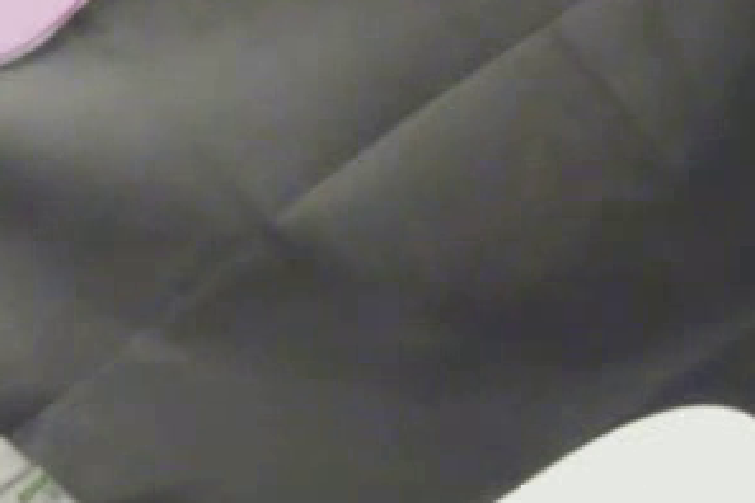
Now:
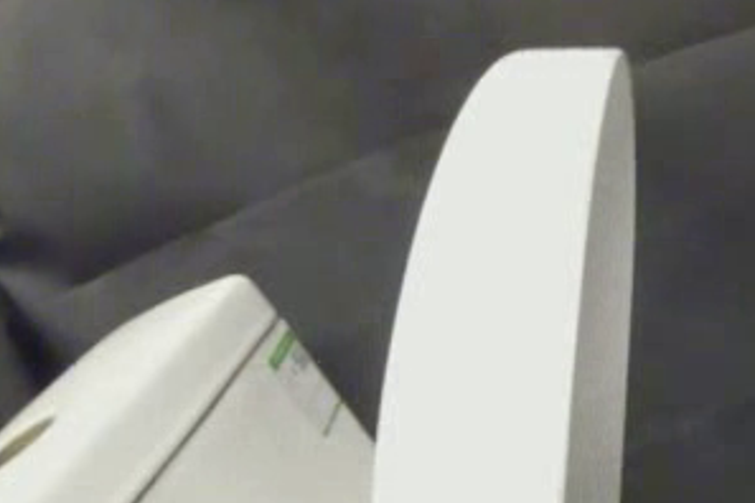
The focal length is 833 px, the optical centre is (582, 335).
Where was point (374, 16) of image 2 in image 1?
[100, 213]
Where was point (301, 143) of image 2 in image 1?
[82, 329]
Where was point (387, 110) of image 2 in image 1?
[143, 292]
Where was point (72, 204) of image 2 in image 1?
out of view
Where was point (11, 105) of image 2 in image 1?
out of view
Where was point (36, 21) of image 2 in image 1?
out of view
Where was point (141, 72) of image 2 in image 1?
out of view
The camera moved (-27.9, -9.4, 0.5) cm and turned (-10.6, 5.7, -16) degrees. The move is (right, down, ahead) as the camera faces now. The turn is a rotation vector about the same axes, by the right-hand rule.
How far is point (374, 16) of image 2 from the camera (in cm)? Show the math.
In image 1: (100, 213)
Lens distortion: too large to triangulate
Estimated depth: about 57.5 cm
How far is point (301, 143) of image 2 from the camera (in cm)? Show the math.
In image 1: (82, 329)
Lens distortion: too large to triangulate
Estimated depth: about 60.7 cm
